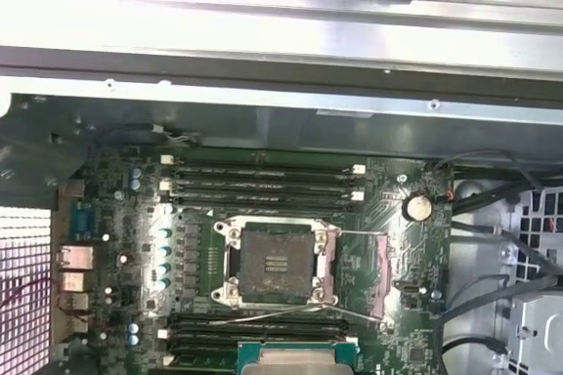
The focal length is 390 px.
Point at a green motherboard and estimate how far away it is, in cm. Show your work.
Position in the image: (326, 231)
Endpoints: (91, 295), (444, 298)
Apparent size = √((444 − 91)² + (298 − 295)²) = 353 px
Actual size ≈ 29.3 cm
Depth = focal length × actual size / apparent size = 390 × 29.3 / 353 = 32.4 cm
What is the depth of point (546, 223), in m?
0.299
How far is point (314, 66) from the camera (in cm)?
16.4
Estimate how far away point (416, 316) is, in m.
0.326
